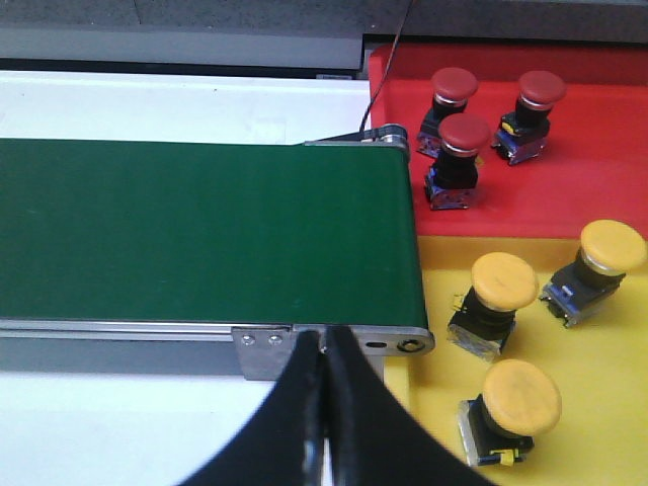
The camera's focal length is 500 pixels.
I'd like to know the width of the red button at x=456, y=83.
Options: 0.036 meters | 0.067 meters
0.036 meters
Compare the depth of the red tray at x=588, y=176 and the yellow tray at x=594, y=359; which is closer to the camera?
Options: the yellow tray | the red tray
the yellow tray
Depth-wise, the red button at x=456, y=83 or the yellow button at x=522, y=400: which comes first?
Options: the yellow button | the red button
the yellow button
